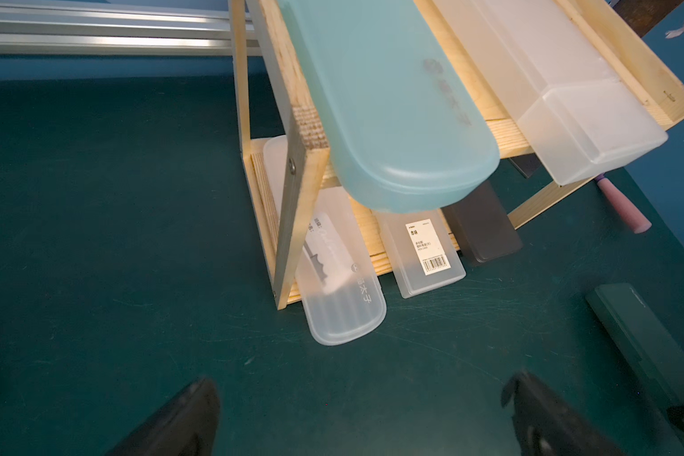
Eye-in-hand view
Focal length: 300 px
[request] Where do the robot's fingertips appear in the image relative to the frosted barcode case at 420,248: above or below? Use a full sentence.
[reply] The robot's fingertips appear below the frosted barcode case at 420,248 in the image.
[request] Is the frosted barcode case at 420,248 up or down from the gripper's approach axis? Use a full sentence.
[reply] To aim directly at the frosted barcode case at 420,248, the end effector must shift, in its own frame, down.
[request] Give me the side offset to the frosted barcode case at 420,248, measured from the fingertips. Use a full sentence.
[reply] The arm's lateral step to align the jaws with the frosted barcode case at 420,248 is 0.055 m to the right.
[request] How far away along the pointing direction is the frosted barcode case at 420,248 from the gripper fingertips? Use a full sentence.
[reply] Measured along the approach axis, the fingertips are short of the frosted barcode case at 420,248 by 0.191 m.
